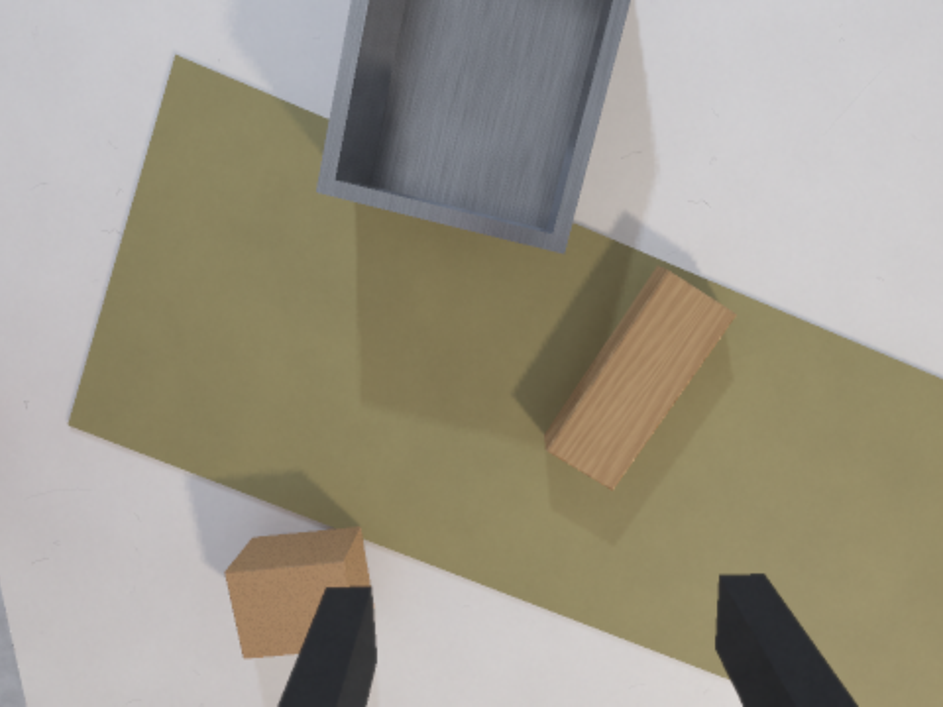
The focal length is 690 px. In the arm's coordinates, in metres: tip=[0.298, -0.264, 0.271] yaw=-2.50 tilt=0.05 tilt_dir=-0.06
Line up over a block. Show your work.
Block: pixel (637, 378)
Going straight down, the gripper lands at: (527, 358)
Offset right in the image: about 0.062 m
Offset up in the image: about -0.005 m
Image right, in the arm's axes = (cos(yaw), sin(yaw)) = (cos(-2.50), sin(-2.50)) = (-0.801, -0.598)
Image up, in the arm's axes = (-sin(yaw), cos(yaw)) = (0.598, -0.801)
Move = offset right * image right + offset up * image up = 0.062 * (-0.801, -0.598) + (-0.005) * (0.598, -0.801) = (-0.053, -0.033) m
New position = tip + move = (0.298, -0.264) + (-0.053, -0.033) = (0.245, -0.297) m
Length of the move = sqrt((-0.053)^2 + (-0.033)^2) = 0.062 m
Lined up to begin with (within 0.02 m)? 0.062 >= 0.02, so no
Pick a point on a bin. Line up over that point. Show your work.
Bin: pixel (472, 110)
Going straight down, the gripper lands at: (527, 358)
Offset right in the image: about -0.028 m
Offset up in the image: about 0.145 m
Image right, in the arm's axes = (cos(yaw), sin(yaw)) = (cos(-2.50), sin(-2.50)) = (-0.801, -0.598)
Image up, in the arm's axes = (-sin(yaw), cos(yaw)) = (0.598, -0.801)
Move = offset right * image right + offset up * image up = -0.028 * (-0.801, -0.598) + 0.145 * (0.598, -0.801) = (0.109, -0.099) m
New position = tip + move = (0.298, -0.264) + (0.109, -0.099) = (0.407, -0.363) m
Length of the move = sqrt(0.109^2 + (-0.099)^2) = 0.147 m
Lined up to begin with (within 0.02 m)? 0.147 >= 0.02, so no
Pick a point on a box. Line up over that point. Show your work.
Box: pixel (289, 586)
Going straight down, the gripper lands at: (527, 358)
Offset right in the image: about -0.141 m
Offset up in the image: about -0.124 m
Image right, in the arm's axes = (cos(yaw), sin(yaw)) = (cos(-2.50), sin(-2.50)) = (-0.801, -0.598)
Image up, in the arm's axes = (-sin(yaw), cos(yaw)) = (0.598, -0.801)
Move = offset right * image right + offset up * image up = -0.141 * (-0.801, -0.598) + (-0.124) * (0.598, -0.801) = (0.039, 0.184) m
New position = tip + move = (0.298, -0.264) + (0.039, 0.184) = (0.337, -0.080) m
Length of the move = sqrt(0.039^2 + 0.184^2) = 0.188 m
Lined up to begin with (within 0.02 m)? 0.188 >= 0.02, so no
